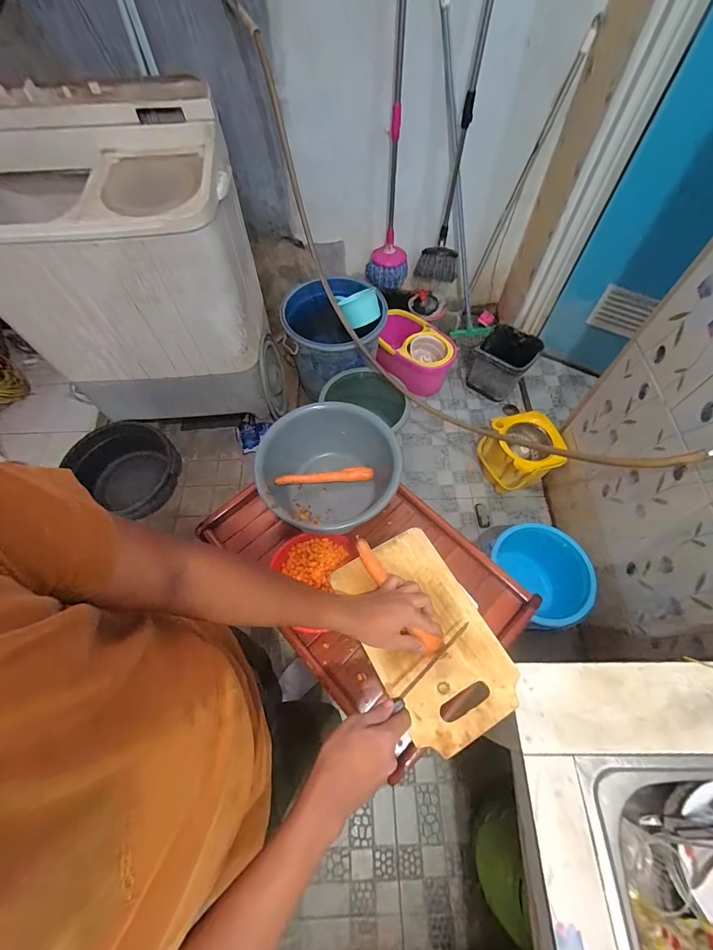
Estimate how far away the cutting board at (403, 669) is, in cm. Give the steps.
Edge pixels: (375, 547), (482, 735)
Real size ≈ 33.2 cm
Apparent size = √((482 − 375)² + (735 − 547)²) = 216 px
Focal length ≈ 370 px
Depth = focal length × real size / apparent size = 370 × 33.2 / 216 = 56.9 cm
